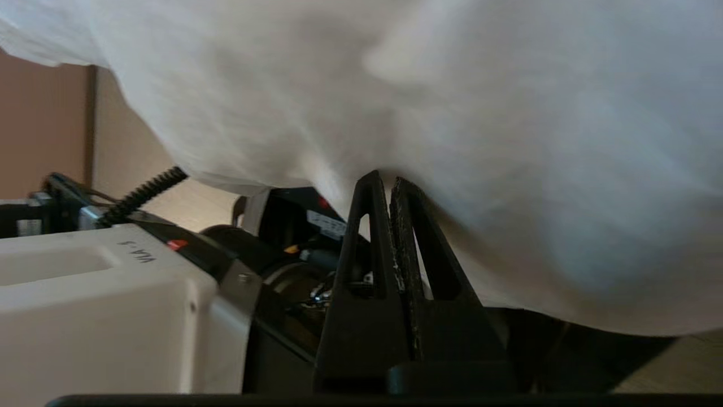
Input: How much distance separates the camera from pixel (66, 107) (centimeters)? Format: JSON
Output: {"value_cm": 172.9}
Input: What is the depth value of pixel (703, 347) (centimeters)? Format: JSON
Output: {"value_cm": 51.3}
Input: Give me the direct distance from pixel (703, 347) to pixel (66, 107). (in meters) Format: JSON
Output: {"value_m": 2.352}
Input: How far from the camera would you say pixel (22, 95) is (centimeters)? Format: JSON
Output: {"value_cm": 160.6}
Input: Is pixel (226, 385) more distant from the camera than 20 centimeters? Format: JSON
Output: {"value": true}
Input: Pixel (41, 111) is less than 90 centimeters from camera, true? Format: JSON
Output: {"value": false}
